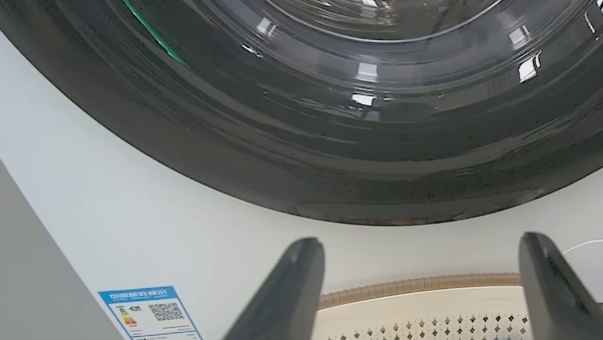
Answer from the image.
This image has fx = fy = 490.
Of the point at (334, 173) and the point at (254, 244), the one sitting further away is the point at (254, 244).
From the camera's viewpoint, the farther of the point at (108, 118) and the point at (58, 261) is the point at (58, 261).
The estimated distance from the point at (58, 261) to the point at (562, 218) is 62 cm.
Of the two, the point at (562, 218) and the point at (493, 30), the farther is the point at (562, 218).
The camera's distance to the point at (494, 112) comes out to 32 cm.
